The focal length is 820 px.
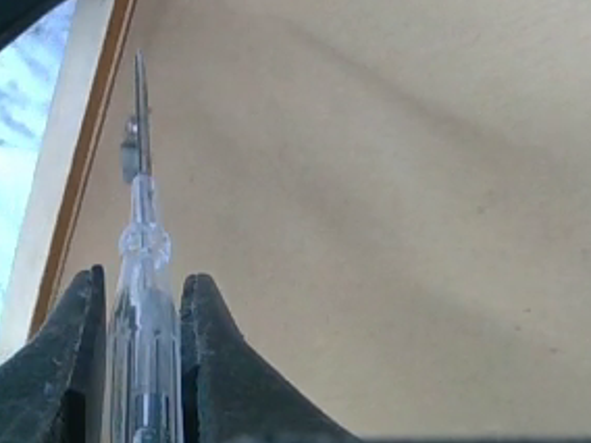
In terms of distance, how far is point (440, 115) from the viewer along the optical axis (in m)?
0.228

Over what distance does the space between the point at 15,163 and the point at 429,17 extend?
179mm

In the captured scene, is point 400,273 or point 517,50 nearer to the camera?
point 517,50

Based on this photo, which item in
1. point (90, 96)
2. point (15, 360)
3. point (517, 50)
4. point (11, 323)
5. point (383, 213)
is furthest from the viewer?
point (11, 323)

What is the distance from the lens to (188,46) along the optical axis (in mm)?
255

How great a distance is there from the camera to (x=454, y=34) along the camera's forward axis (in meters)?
0.221

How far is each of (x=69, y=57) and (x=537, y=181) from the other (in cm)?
16.1

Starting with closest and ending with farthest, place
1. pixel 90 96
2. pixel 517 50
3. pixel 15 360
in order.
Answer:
pixel 15 360 → pixel 517 50 → pixel 90 96

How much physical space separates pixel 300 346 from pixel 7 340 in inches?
5.27

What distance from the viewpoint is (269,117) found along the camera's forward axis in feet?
0.815

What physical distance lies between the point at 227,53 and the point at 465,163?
0.079 metres

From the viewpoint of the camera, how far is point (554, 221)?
221 millimetres

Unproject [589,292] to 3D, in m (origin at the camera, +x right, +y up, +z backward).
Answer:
(0.075, -0.018, -0.221)

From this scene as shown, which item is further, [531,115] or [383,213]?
[383,213]

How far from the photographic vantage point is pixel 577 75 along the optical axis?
21.1 centimetres

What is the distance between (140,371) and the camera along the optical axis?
0.383 feet

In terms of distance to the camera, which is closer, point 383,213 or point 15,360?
point 15,360

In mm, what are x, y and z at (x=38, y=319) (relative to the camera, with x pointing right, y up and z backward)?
(-100, -38, -308)

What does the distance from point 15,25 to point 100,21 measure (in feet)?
0.190

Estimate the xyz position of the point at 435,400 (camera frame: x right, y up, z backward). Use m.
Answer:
(0.040, -0.051, -0.244)

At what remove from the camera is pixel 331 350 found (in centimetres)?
25.5

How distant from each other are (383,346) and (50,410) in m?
0.173

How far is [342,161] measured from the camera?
0.242 meters
